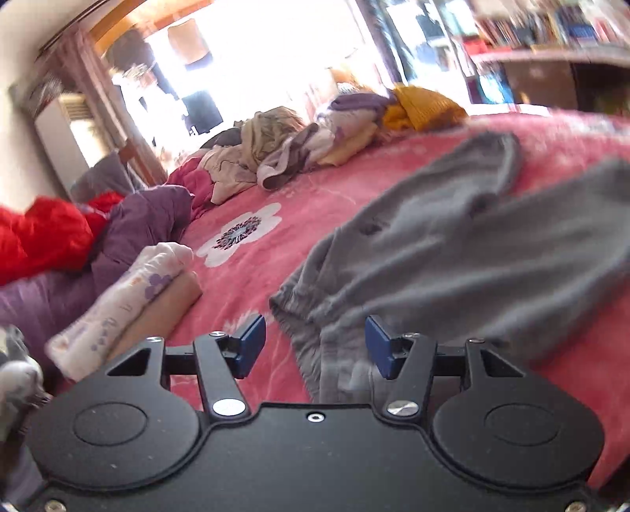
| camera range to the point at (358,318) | 24.6cm |
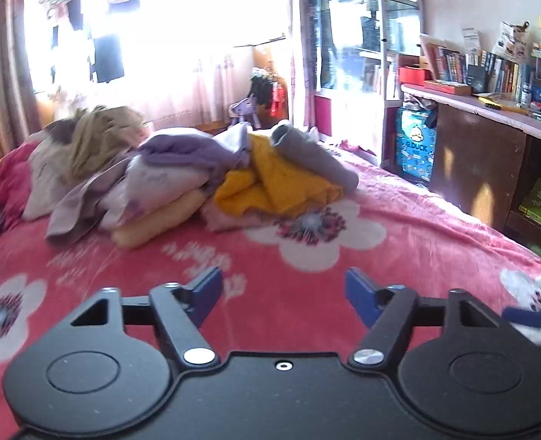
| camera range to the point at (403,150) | 147.9cm |
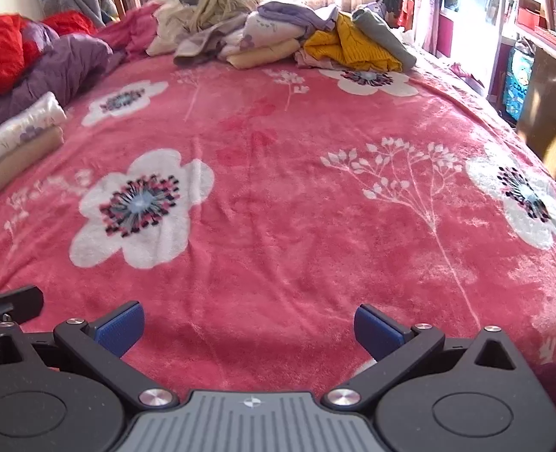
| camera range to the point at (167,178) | 45.5cm |
